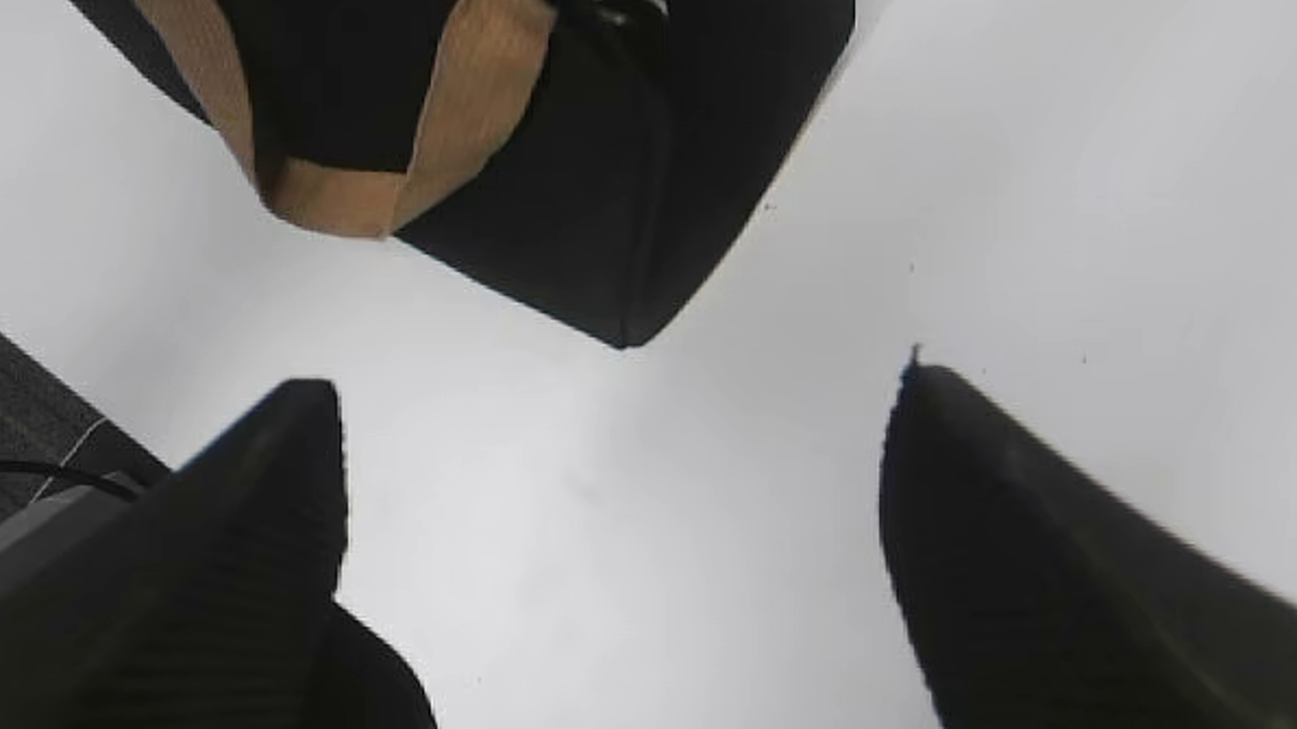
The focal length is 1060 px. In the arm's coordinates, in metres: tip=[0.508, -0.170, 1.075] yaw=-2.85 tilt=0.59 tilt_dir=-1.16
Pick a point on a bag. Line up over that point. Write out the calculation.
Bag: pixel (390, 59)
Spot straight below the gripper: (665, 424)
Gap right in the image ≈ -0.077 m
Gap up in the image ≈ 0.109 m
Image right, in the arm's axes = (cos(yaw), sin(yaw)) = (cos(-2.85), sin(-2.85)) = (-0.958, -0.287)
Image up, in the arm's axes = (-sin(yaw), cos(yaw)) = (0.287, -0.958)
Move = gap right × image right + gap up × image up = -0.077 × (-0.958, -0.287) + 0.109 × (0.287, -0.958) = (0.105, -0.082) m
Goal = tip + move = (0.508, -0.170) + (0.105, -0.082) = (0.613, -0.252) m
Distance to move = √(0.105² + (-0.082)²) = 0.133 m
Lined up before moving (within 0.02 m)? 0.133 ≥ 0.02, so no
